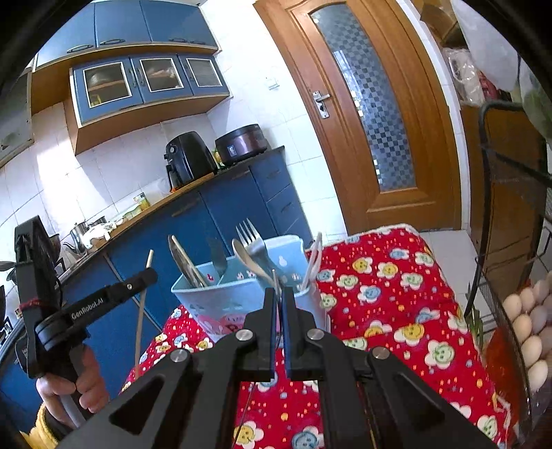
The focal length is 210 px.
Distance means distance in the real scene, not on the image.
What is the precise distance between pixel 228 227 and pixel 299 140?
78.5 centimetres

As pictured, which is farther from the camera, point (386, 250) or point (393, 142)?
point (393, 142)

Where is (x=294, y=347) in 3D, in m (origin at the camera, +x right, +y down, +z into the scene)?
(0.007, 0.041, 0.073)

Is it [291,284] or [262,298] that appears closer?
[262,298]

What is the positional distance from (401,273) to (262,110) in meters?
1.40

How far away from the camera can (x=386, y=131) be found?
100.2cm

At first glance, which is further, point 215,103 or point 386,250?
point 215,103

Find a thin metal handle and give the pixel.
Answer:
[275,281]

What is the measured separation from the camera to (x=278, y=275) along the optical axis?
280 millimetres

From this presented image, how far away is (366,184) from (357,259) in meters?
1.02

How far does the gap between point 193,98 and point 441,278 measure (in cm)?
145.0

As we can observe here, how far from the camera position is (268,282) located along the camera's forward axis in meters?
0.27

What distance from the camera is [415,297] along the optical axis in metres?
0.25

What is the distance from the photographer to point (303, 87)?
104.9 cm

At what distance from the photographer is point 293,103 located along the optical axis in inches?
45.83

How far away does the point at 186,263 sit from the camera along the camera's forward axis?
30.4cm

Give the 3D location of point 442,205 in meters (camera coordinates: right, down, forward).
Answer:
(1.054, -0.221, 1.034)

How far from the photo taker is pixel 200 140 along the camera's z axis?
103.7 centimetres
